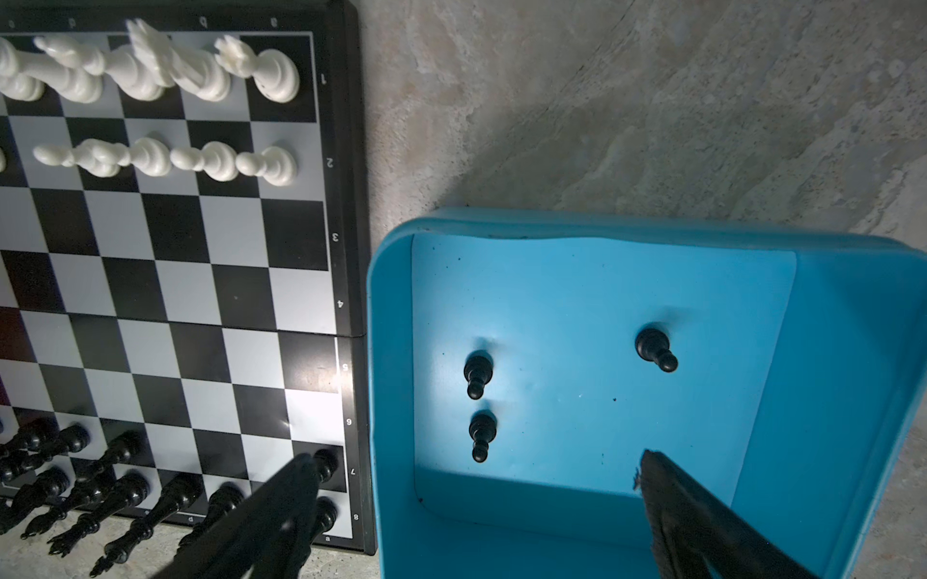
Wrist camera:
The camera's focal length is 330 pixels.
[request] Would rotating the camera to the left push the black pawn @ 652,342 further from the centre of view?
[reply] Yes
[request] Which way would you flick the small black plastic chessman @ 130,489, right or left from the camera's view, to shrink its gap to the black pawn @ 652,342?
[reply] Right
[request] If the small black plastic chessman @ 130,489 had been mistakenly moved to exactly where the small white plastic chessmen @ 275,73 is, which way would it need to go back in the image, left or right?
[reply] Left
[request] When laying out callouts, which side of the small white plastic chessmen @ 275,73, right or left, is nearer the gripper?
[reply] Right
